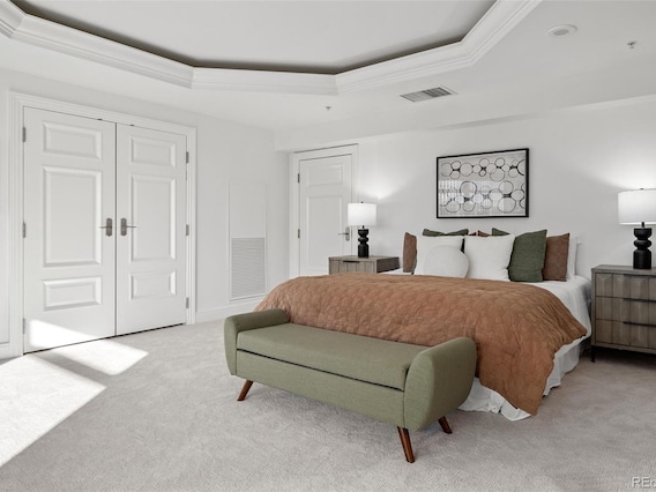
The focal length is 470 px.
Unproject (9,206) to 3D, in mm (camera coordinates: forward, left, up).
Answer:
(3804, 2548, 319)

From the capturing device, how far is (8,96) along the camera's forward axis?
3802mm

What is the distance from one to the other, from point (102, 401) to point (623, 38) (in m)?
4.10

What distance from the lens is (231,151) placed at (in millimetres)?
5520

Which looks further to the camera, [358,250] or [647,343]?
[358,250]

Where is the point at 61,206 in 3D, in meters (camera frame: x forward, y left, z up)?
(4.12, 2.32, 0.35)

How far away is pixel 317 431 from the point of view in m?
2.38

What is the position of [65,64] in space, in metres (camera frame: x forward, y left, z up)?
(3.70, 2.05, 1.42)

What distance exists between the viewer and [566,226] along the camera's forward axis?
419 centimetres

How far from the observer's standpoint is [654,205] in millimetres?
3437

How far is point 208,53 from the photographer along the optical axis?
13.1ft

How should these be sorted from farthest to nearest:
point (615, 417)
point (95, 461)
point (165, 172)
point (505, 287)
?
point (165, 172)
point (505, 287)
point (615, 417)
point (95, 461)

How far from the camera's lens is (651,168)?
3774 mm

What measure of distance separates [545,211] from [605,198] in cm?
50

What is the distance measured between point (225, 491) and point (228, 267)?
12.6ft

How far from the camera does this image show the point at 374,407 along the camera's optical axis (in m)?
2.19

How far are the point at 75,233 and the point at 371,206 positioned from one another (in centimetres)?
290

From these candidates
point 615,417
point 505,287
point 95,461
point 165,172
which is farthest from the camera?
point 165,172

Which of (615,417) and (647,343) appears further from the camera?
(647,343)

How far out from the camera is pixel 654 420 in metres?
2.46

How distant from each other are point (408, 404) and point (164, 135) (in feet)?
12.8

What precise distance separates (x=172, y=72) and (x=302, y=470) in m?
3.47

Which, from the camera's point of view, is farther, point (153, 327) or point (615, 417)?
point (153, 327)
